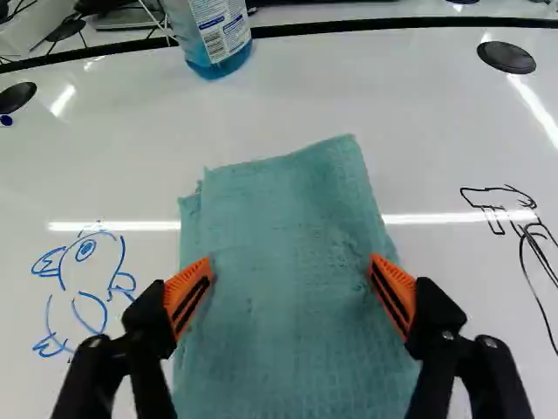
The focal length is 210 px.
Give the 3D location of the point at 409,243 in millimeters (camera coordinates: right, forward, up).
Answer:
(116, 194, -25)

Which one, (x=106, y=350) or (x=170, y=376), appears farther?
(x=170, y=376)

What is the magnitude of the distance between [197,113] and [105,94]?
0.561 ft

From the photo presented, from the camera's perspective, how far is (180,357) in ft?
0.531

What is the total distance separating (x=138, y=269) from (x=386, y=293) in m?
0.220

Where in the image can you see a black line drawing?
[523, 223]

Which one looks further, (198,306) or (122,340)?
(198,306)

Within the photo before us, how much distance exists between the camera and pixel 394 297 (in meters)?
0.137

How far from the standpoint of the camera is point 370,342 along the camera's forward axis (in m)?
0.150

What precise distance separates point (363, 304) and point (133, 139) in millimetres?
333

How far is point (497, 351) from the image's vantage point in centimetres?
9.3

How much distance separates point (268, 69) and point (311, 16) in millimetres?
174

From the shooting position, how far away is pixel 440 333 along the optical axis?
0.336 feet

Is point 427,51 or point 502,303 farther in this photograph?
point 427,51

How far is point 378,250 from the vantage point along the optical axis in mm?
171

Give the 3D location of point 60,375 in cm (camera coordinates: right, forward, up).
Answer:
(-18.6, 16.3, -13.1)

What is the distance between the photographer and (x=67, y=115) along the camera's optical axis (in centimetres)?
30.6

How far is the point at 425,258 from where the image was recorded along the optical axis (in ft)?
0.613
